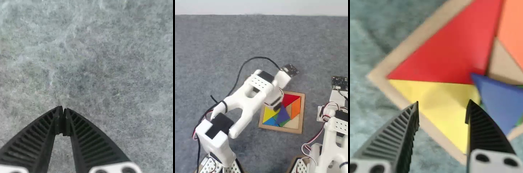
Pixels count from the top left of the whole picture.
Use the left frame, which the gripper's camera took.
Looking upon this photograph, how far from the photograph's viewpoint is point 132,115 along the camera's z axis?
5.79 inches

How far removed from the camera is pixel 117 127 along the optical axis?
14.7 centimetres

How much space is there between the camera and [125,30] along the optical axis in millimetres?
139

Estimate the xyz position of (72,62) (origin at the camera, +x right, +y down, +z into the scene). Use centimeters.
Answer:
(-1.1, -1.9, 13.6)

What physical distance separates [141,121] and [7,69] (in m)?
0.115

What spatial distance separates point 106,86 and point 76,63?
1.18 inches

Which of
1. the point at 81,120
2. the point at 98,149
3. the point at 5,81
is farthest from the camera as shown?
the point at 5,81

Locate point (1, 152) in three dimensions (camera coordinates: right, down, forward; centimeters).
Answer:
(-4.1, 3.2, 8.3)

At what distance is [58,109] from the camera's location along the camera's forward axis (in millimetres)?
123

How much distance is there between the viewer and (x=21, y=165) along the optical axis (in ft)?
0.259

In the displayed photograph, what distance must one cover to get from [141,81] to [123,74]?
0.015m

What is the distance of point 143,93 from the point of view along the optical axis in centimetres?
14.6

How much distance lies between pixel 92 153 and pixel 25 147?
1.34 inches

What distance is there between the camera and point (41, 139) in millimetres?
96

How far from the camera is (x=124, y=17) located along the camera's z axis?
137 millimetres

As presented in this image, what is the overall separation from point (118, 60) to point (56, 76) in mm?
50

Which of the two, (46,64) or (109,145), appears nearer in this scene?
(109,145)

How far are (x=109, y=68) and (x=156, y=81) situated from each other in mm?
39

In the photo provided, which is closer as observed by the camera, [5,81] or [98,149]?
[98,149]

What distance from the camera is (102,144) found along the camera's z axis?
0.313ft

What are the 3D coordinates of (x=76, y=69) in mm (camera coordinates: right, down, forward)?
(-8, -13, 137)

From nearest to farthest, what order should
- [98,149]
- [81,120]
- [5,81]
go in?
[98,149], [81,120], [5,81]
